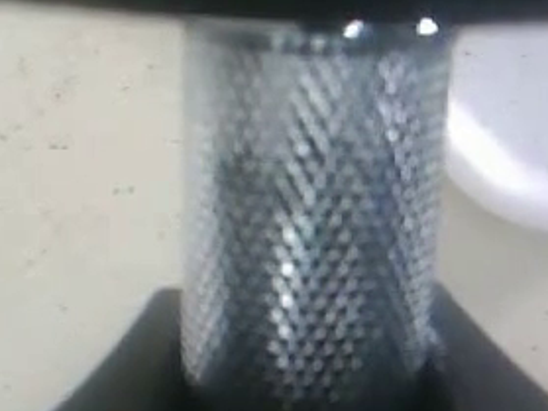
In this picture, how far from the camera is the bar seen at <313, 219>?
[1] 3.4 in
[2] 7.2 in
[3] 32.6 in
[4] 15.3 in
1
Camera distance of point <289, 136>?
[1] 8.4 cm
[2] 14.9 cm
1
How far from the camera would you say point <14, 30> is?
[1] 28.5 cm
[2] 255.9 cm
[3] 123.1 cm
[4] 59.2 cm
1
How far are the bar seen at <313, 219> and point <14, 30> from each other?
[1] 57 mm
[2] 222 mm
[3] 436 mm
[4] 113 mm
2
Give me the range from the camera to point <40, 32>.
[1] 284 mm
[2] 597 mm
1
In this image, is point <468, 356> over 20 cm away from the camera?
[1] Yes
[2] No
2
